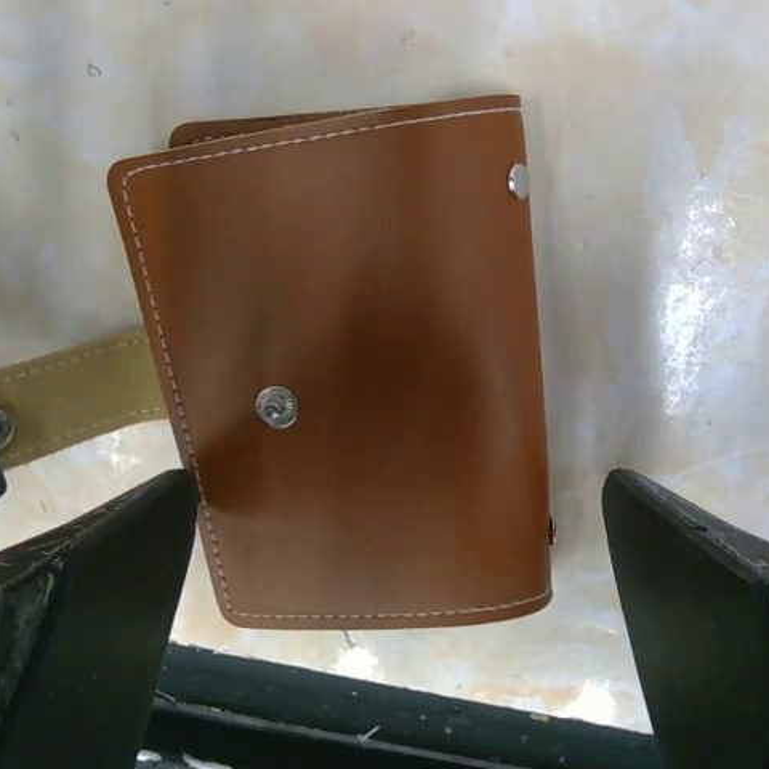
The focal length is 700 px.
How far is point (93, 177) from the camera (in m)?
0.147
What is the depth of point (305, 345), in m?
0.133
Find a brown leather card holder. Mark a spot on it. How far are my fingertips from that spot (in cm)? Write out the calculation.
Where the fingertips would meet: at (398, 485), depth ≈ 14.9 cm
Brown leather card holder: at (346, 369), depth ≈ 13.4 cm
Forward = object depth - fingertip depth = 13.4 - 14.9 = -1.5 cm
Right of the fingertips ≈ -1.0 cm
Down from the fingertips ≈ -2.4 cm
Distance = √(forward² + right² + down²) = √((-1.5)² + (-1.0)² + (-2.4)²) = 3.0 cm
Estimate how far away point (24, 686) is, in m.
0.082
